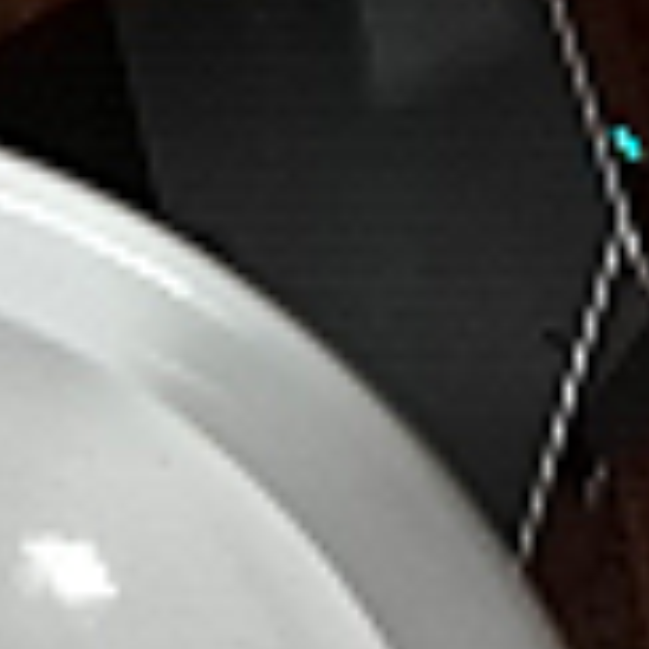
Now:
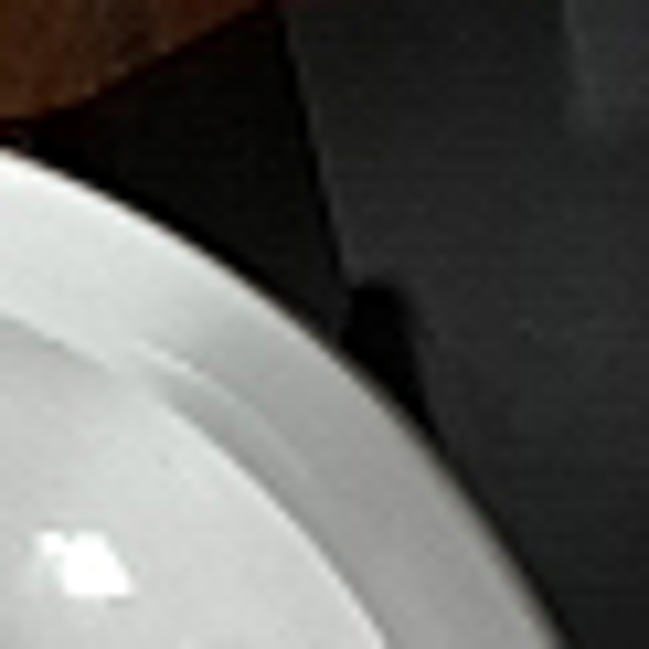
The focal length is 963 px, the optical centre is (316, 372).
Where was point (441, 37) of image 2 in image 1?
[248, 11]
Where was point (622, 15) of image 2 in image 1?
out of view
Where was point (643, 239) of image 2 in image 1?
[424, 194]
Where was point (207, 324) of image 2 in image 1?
moved
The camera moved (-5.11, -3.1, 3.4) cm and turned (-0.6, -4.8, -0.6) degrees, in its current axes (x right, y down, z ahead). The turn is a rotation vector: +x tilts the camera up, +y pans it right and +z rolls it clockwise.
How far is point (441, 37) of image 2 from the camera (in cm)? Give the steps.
In image 1: (248, 11)
Lens distortion: small
Corrected for the turn = (248, 11) rotated by (0.6, 4.8, 0.6) degrees = (333, 0)
Disparity in x = 333 − 441 = -108 px
Pixels from centre = 333 − 316 = 17 px
Depth = (focal length × move right − pixels from centre × move ahead) ÷ disparity = (963 × (-5.11) − 17 × 3.4) ÷ (-108) = (-4920.93 − 57.8) ÷ (-108) = -4978.73 ÷ (-108) = 46.1 cm
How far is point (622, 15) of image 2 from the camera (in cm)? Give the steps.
In image 1: out of view, so can't triangulate
Depth ≈ 41.6 cm
